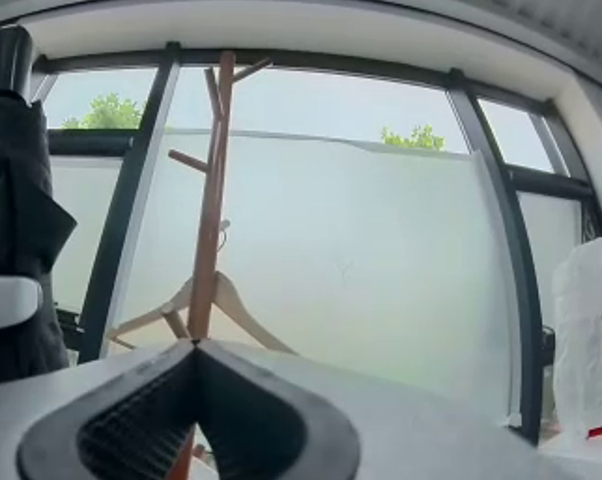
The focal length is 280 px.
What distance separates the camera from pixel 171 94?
1.190 m

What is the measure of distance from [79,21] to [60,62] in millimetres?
387

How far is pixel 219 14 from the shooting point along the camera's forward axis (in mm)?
1130

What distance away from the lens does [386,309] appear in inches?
42.52

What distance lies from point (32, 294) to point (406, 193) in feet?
4.341

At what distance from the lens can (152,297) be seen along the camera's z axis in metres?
0.912

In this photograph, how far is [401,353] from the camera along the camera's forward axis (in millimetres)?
1041

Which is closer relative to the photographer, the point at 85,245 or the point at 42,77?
the point at 85,245

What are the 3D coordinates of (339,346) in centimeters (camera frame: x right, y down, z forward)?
(14.3, 36.5, 100.4)

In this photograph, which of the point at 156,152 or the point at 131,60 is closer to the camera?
the point at 156,152

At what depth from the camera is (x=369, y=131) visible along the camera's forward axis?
139.2 cm

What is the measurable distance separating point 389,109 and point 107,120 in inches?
59.78

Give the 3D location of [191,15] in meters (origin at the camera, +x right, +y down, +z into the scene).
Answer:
(-0.477, -1.158, 1.105)

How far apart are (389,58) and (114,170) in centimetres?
161.2

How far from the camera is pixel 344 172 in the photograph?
1.233 metres

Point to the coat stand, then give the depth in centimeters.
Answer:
[219,174], 42.4 centimeters

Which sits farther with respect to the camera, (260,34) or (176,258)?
(260,34)

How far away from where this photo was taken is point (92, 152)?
1.004 metres
